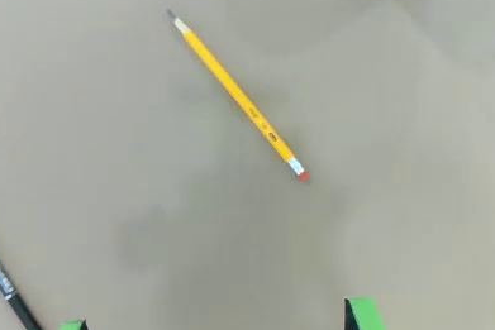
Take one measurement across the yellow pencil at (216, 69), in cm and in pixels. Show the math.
True span ~ 16.6 cm
Opposite edges: (167, 9), (307, 179)
Span in the image = sqrt((307 - 167)**2 + (179 - 9)**2) = 220 px
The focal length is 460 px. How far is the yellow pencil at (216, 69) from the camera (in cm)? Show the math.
Distance from the camera = focal length * true span / span in the image = 460 * 16.6 / 220 = 34.7 cm
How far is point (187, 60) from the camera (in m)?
0.33
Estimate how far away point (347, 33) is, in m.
0.32
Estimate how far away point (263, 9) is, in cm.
32.6
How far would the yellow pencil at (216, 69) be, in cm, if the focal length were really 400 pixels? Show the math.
Distance from the camera = focal length * true span / span in the image = 400 * 16.6 / 220 = 30.2 cm
